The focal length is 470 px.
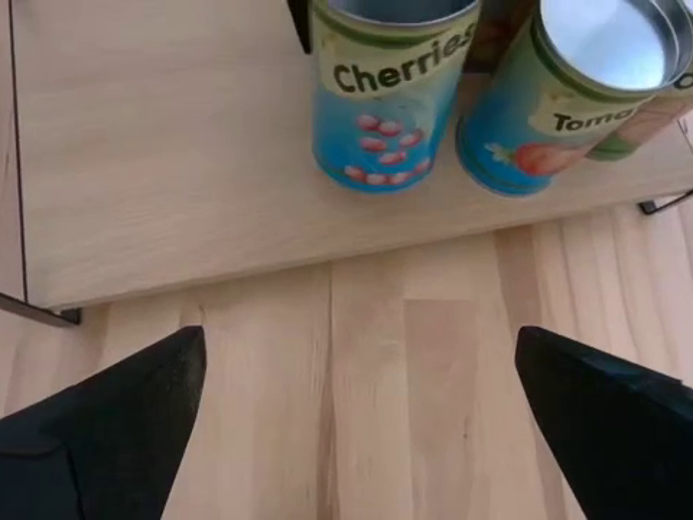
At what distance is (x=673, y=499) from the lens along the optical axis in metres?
0.068

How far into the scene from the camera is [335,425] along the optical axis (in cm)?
27.3

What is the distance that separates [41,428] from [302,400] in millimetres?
224

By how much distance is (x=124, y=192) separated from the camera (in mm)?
254

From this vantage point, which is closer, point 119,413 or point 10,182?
point 119,413

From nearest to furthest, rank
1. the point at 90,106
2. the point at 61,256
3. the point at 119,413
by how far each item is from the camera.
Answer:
the point at 119,413 → the point at 61,256 → the point at 90,106

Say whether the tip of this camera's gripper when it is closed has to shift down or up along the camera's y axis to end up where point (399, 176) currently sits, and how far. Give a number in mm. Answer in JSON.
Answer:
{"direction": "up", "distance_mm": 64}

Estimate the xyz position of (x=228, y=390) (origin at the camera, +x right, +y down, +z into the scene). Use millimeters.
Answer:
(-69, 76, 269)

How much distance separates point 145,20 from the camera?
0.288 meters

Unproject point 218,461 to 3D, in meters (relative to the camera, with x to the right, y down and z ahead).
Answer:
(-0.072, 0.113, 0.258)

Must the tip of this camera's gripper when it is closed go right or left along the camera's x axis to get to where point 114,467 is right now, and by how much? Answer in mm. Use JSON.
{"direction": "left", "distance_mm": 39}

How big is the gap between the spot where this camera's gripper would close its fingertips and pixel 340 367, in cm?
18.0

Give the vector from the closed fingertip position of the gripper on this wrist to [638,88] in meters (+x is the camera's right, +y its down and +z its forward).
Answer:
(0.117, -0.091, 0.091)

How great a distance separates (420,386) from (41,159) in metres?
0.256

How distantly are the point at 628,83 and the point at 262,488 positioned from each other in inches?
10.53

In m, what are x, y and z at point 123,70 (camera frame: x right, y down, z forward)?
(-0.136, -0.115, 0.277)

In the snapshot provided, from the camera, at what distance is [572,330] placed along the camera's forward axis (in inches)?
12.33

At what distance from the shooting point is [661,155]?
31.0 cm

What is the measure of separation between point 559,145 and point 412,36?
10.8 centimetres

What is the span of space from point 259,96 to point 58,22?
0.440ft

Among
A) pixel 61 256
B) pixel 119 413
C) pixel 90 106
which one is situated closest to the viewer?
pixel 119 413

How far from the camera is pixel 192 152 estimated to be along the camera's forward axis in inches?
10.50

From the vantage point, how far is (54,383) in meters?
0.255

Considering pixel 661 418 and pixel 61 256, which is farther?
pixel 61 256

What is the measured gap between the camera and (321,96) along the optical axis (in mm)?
216

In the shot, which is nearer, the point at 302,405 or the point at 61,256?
the point at 61,256

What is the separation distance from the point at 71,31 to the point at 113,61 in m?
0.035
